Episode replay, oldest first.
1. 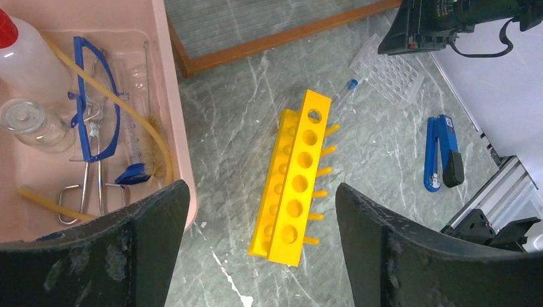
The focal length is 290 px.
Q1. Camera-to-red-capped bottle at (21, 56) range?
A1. 280 mm

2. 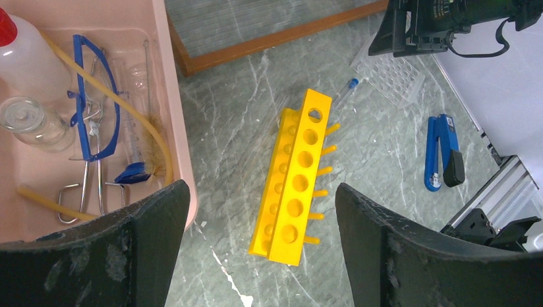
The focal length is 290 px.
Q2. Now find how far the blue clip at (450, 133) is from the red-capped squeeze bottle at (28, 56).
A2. 635 mm

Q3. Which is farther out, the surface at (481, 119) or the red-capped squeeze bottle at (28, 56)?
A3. the surface at (481, 119)

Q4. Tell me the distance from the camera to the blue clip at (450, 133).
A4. 531 mm

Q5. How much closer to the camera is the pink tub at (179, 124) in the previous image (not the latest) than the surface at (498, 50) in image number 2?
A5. 289 mm

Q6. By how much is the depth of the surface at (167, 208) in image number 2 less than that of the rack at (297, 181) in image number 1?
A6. 247 mm

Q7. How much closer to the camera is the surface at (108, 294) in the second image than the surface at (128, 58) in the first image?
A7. 326 mm

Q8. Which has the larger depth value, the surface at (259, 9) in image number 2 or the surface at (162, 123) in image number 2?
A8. the surface at (259, 9) in image number 2

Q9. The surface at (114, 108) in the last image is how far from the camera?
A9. 383 mm

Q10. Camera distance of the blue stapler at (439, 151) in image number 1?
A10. 545 mm

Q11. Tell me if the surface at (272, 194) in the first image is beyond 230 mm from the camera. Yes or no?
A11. yes

